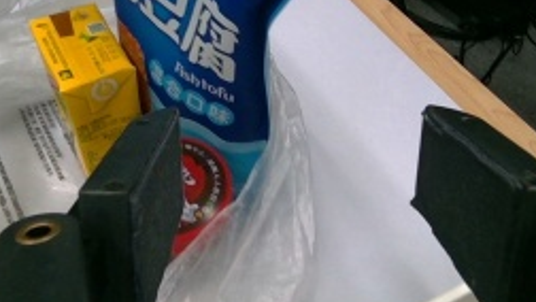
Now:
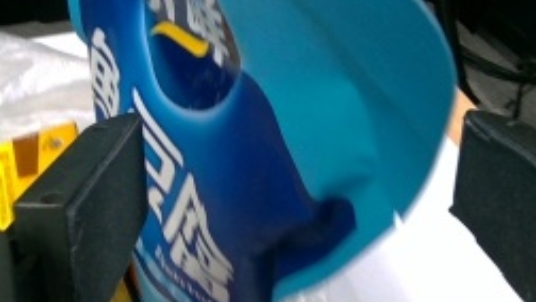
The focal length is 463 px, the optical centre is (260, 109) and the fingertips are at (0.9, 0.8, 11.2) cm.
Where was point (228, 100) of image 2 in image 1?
out of view
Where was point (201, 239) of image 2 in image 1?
[214, 23]
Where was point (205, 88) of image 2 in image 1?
out of view
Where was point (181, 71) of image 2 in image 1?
out of view
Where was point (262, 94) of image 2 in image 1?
out of view
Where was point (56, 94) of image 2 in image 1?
out of view
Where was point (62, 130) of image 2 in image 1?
[86, 7]
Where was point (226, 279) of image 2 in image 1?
[233, 46]
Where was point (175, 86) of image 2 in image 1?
out of view
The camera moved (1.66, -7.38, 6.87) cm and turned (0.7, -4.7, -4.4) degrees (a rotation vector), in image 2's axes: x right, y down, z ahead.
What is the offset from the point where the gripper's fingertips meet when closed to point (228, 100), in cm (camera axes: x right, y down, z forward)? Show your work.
In image 1: out of view, so can't triangulate
Estimated depth ≈ 12.2 cm
Right of the camera = (x - centre x) * depth / focal length = (228 - 260) * 12.2 / 463 = -0.8 cm
Down from the camera = (y - centre y) * depth / focal length = (100 - 109) * 12.2 / 463 = -0.2 cm
From the fingertips = (right, down, depth) - fingertips = (-0.8, -0.2, 12.2) - (0.9, 0.8, 11.2) = (-1.7, -1.0, 1.0) cm
Would closing now pinch that exact spot? maybe
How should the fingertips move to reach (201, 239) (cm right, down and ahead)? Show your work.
In image 1: (214, 23)
Lens distortion: small
Corrected for the turn = (214, 23) rotated by (-0.7, 4.7, 4.4) degrees = (259, 27)
Disparity in y = 27 - 239 = -212 px
Pixels from centre = 27 - 109 = -82 px
Depth = (focal length * move down - pixels from centre * move ahead) / disparity = (463 * (-7.38) - (-82) * 6.87) / (-212) = (-3416.94 - (-563.34)) / (-212) = -2853.6 / (-212) = 13.5 cm
Right of the camera = (x - centre x) * depth / focal length = (201 - 260) * 13.5 / 463 = -1.7 cm
Down from the camera = (y - centre y) * depth / focal length = (239 - 109) * 13.5 / 463 = 3.8 cm
From the fingertips = (right, down, depth) - fingertips = (-1.7, 3.8, 13.5) - (0.9, 0.8, 11.2) = (-2.6, 3.0, 2.3) cm
Would closing now pinch that exact spot? no
